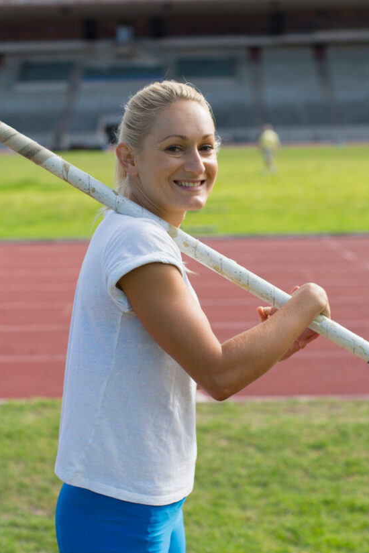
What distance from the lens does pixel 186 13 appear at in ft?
144

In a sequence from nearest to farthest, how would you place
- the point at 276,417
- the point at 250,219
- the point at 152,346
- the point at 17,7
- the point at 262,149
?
the point at 152,346 < the point at 276,417 < the point at 250,219 < the point at 262,149 < the point at 17,7

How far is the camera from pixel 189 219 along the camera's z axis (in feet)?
49.3

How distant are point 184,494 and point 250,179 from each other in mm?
18853

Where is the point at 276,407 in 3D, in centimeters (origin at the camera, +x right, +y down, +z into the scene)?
(64, 91, 476)

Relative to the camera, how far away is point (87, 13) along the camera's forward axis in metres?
43.5

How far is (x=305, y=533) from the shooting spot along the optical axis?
3.22 meters

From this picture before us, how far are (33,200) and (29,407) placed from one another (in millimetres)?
12869

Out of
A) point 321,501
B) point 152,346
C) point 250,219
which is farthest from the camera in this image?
point 250,219

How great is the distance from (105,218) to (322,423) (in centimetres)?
328

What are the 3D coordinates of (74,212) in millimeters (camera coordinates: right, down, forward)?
(-2514, -1460, 15562)

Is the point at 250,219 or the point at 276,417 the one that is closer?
the point at 276,417

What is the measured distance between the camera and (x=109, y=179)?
18729 mm

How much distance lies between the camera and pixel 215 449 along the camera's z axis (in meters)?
4.09

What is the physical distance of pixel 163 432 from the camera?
1486 millimetres

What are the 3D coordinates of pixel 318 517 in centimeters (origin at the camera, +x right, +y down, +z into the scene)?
(65, 118, 336)

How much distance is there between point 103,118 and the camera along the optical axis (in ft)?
129

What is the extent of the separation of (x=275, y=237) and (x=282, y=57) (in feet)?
114

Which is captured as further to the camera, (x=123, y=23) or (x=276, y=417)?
(x=123, y=23)

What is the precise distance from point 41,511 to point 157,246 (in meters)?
2.53

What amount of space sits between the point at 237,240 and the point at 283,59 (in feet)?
114

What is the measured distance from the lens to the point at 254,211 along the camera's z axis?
50.2ft

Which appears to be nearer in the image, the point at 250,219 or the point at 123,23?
the point at 250,219
